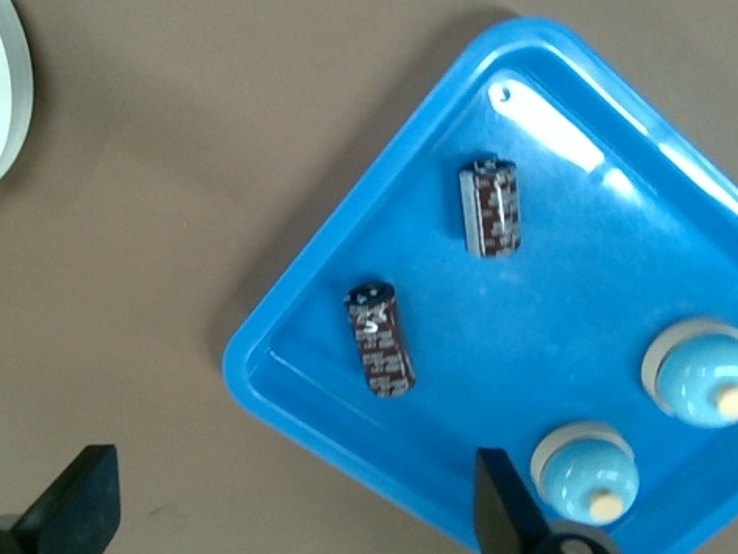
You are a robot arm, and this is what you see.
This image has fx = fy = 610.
From the jaws, how far left or right is the white curved clip at x=14, y=105 (centimeters)? Positive means right. -14.7
depth of the white curved clip at x=14, y=105
Use centimeters. 29.5
From the wrist camera's point of view, how high or low is the white curved clip at x=14, y=105 relative to the gripper's aim (centimeters)? Use signs: + is up. 12.2
